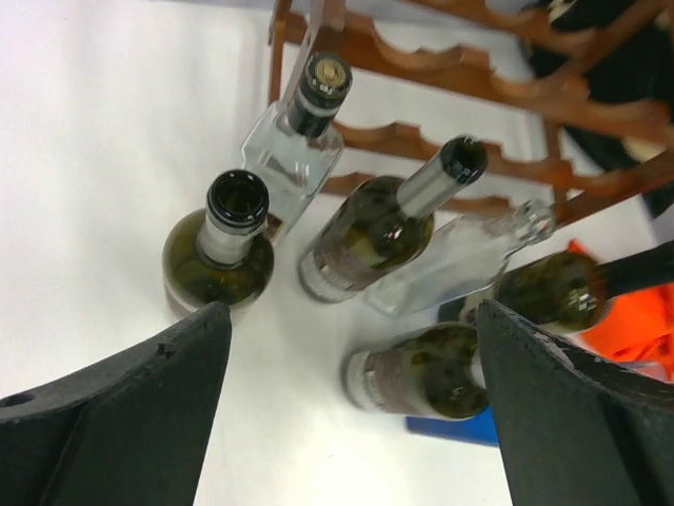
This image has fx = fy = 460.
**When shrinking the frame from the right edge only, which survives the crop longest, the green wine bottle at [218, 252] or the dark open-mouthed bottle at [374, 237]?**
The green wine bottle.

**If a tool sweeps the green wine bottle at [218, 252] leftward in the camera image, does the green wine bottle at [218, 252] get closer to the dark open-mouthed bottle at [374, 237]?**
No.

